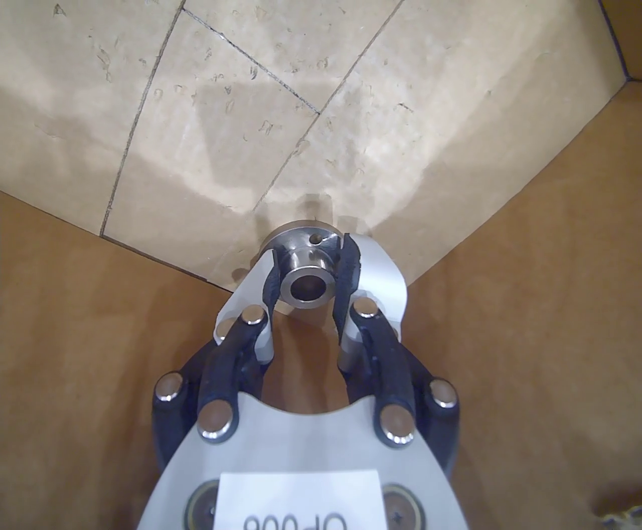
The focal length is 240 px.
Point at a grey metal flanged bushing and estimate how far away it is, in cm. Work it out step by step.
Location: (306, 247)
Edge pixels: (292, 306), (304, 220)
Span in pixels = √((304 - 292)² + (306 - 220)²) = 87 px
True span ≈ 4.7 cm
Distance from the camera = focal length × true span / span in pixels = 240 × 4.7 / 87 = 13.0 cm
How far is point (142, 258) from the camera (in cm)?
12.8
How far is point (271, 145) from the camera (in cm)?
10.6
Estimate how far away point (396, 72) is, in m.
0.092
